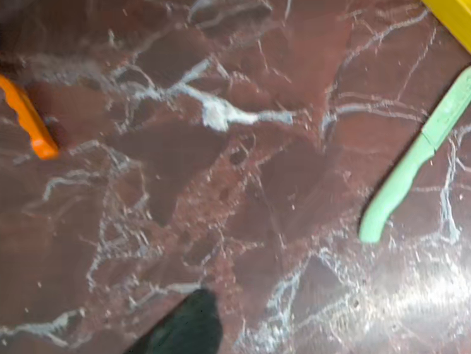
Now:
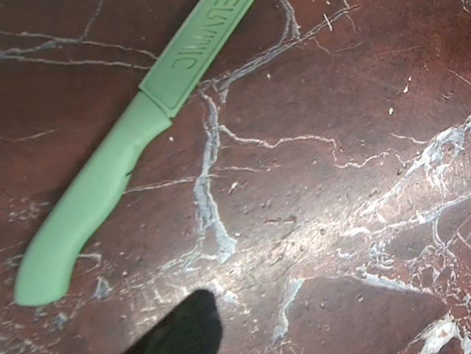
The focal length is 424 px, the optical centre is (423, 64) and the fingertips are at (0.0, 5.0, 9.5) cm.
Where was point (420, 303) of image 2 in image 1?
out of view
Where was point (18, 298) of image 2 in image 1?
[361, 237]
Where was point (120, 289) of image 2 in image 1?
[400, 247]
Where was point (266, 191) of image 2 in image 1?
out of view
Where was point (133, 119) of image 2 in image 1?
[417, 149]
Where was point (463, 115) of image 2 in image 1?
out of view
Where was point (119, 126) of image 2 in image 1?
[409, 152]
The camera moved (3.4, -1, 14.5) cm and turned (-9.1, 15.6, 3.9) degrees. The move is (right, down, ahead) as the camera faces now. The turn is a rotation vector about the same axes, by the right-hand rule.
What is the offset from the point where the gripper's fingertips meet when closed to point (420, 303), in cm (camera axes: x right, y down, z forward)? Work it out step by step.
Match in image 1: out of view, so can't triangulate
Depth: about 26.2 cm
Right of the camera: about -0.2 cm
Down from the camera: about 13.8 cm
Offset = (right, down, depth) - fingertips = (-0.2, 13.8, 26.2) - (0.0, 5.0, 9.5) = (-0.2, 8.8, 16.7) cm
Between the fingers? no
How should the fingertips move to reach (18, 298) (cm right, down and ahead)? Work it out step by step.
Match in image 1: (361, 237)
Lens distortion: small
Without the rotation = (361, 237) rotated by (9.1, -15.6, -3.9) degrees = (252, 180)
Disparity in x = 252 - 18 = 234 px
Pixels from centre = 252 - 423 = -171 px
Depth = (focal length * move right - pixels from centre * move ahead) / disparity = (424 * 3.4 - (-171) * 14.5) / 234 = (1441.6 - (-2479.5)) / 234 = 3921.1 / 234 = 16.8 cm
Right of the camera: about -16.1 cm
Down from the camera: about 8.7 cm
Offset = (right, down, depth) - fingertips = (-16.1, 8.7, 16.8) - (0.0, 5.0, 9.5) = (-16.1, 3.7, 7.3) cm
Between the fingers? no
